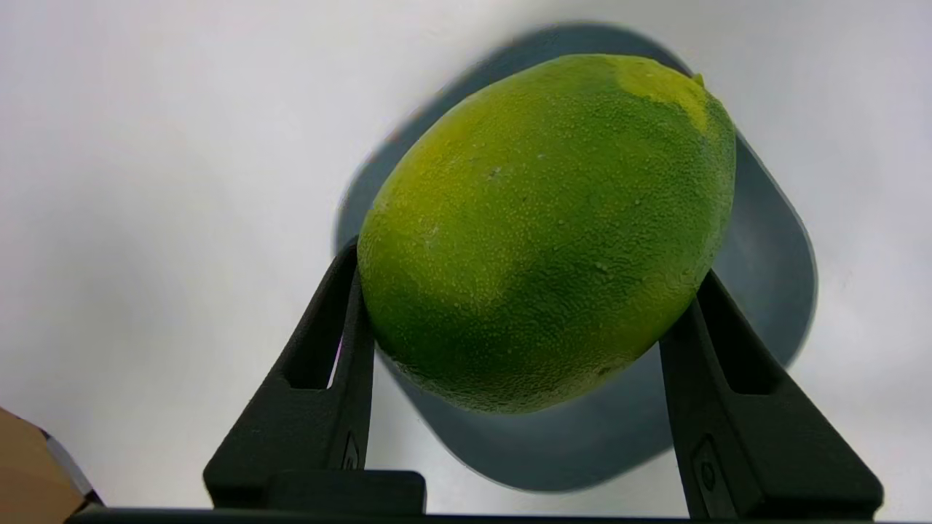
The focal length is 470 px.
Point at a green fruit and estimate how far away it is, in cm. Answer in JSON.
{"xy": [545, 224], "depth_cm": 7.7}
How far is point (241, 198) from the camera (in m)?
0.196
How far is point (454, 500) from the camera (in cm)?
19.0
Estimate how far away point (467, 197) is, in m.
0.080
